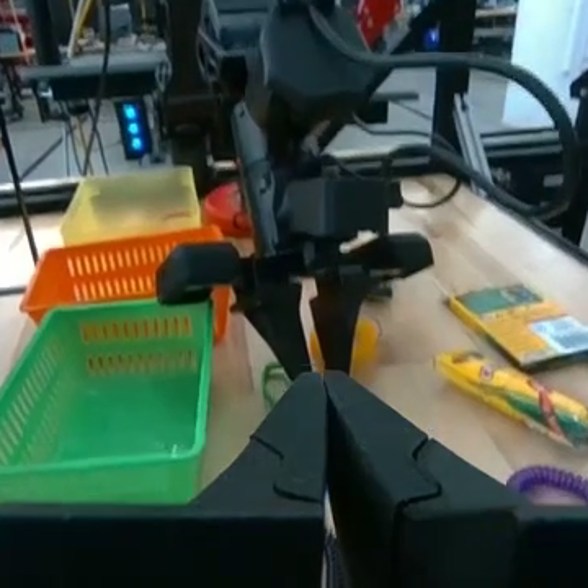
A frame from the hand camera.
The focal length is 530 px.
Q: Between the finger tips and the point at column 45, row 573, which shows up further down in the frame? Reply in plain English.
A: In the frame, the point at column 45, row 573 appears further down.
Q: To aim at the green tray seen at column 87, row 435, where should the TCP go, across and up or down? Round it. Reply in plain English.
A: Needs 13 cm to the left and 14 cm down to point at the green tray seen at column 87, row 435.
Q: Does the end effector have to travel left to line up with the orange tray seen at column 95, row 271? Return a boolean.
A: True
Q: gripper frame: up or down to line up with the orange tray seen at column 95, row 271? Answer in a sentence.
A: In the end effector's frame, pointing straight at the orange tray seen at column 95, row 271 requires the gripper to move down.
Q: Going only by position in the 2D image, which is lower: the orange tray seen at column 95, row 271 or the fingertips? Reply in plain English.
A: The fingertips are lower in the 2D image.
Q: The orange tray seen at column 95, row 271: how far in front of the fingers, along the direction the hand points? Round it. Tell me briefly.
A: 34 cm ahead.
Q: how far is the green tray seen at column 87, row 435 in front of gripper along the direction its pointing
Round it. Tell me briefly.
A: Something like 18 cm.
